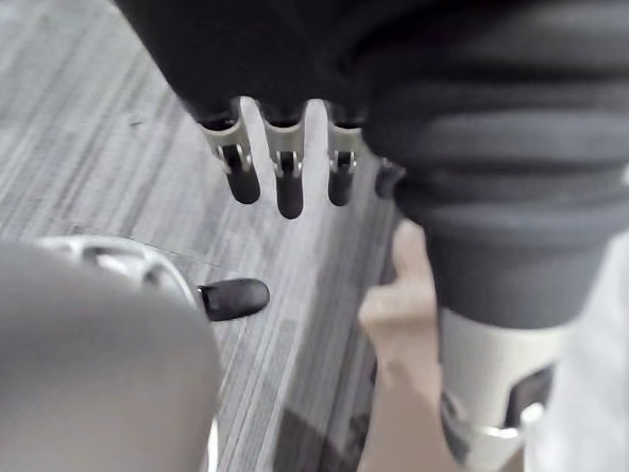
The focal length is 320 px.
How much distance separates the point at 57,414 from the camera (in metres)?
0.14

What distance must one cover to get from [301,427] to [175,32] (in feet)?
2.13

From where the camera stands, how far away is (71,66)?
0.68 metres

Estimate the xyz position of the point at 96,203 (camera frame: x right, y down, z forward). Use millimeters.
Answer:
(-404, -59, 613)

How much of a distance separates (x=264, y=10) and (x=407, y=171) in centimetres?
4.1

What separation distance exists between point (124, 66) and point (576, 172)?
85.5 centimetres

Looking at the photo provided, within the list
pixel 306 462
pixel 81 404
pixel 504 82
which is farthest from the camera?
pixel 306 462

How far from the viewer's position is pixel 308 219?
27.54 inches

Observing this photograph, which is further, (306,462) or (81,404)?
(306,462)

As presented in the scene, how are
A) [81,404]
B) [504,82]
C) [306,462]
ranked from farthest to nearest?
[306,462]
[81,404]
[504,82]

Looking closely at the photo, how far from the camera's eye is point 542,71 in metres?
0.04

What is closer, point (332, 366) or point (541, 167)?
point (541, 167)

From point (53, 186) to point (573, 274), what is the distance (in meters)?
0.77

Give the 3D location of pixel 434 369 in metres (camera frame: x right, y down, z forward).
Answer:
(0.077, 0.086, 0.200)

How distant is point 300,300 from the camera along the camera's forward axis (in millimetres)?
646

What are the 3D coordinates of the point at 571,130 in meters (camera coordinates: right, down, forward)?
(0.037, -0.015, 0.046)

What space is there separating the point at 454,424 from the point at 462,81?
0.08m

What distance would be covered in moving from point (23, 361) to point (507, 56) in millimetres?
196

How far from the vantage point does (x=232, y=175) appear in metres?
0.15

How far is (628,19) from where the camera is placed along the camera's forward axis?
3.8cm

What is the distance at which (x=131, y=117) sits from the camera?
673 millimetres

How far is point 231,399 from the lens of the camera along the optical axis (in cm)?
56.9

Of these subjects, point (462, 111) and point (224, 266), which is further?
point (224, 266)
